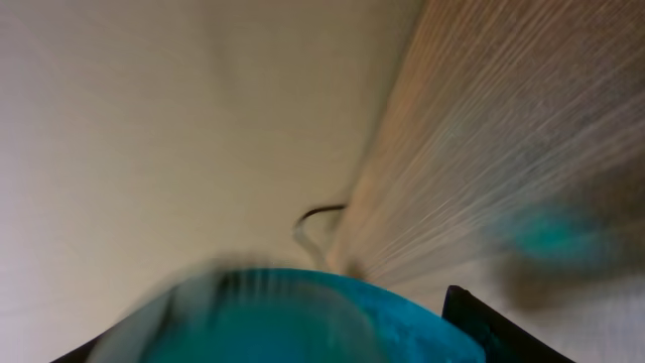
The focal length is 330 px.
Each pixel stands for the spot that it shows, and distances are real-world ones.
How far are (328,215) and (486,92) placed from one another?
269mm

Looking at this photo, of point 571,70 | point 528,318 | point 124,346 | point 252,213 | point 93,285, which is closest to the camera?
point 124,346

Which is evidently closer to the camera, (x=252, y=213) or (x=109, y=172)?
(x=109, y=172)

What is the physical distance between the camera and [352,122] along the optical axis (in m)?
0.271

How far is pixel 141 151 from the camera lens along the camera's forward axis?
240mm

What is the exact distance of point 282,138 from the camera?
0.265m

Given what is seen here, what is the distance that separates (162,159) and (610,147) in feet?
0.850

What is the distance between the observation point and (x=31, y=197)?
24.6 centimetres

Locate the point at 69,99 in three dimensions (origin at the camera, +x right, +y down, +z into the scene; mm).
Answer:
(-152, -49, 197)

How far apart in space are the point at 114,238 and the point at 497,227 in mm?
320

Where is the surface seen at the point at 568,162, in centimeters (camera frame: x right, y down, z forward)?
(9.0, -0.6, 11.7)

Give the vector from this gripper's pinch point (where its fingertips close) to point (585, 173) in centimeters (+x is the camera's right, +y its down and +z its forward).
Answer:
(9.2, -3.7, 1.7)

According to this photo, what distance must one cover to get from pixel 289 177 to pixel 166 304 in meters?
0.232

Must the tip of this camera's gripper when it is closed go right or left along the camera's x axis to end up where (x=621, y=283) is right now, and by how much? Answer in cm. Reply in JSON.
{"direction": "right", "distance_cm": 10.1}

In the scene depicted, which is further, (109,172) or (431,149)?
(109,172)

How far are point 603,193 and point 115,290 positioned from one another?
457mm

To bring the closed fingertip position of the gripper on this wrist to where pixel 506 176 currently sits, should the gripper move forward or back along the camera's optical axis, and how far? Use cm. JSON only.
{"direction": "forward", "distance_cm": 5.3}

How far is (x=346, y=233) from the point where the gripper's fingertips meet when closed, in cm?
36.6

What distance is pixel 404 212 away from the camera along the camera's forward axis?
10.25 inches

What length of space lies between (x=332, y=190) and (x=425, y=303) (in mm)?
145

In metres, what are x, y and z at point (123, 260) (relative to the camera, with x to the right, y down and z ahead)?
(-0.212, 0.087, 0.351)

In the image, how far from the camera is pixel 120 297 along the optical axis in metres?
0.408

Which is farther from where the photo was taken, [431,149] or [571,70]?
[431,149]

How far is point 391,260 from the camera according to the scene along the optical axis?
311mm

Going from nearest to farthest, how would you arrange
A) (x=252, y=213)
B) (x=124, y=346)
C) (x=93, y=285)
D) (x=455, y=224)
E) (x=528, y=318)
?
(x=124, y=346) < (x=528, y=318) < (x=455, y=224) < (x=252, y=213) < (x=93, y=285)

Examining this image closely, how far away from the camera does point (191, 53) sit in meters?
0.194

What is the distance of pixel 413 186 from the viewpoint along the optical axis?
0.771 ft
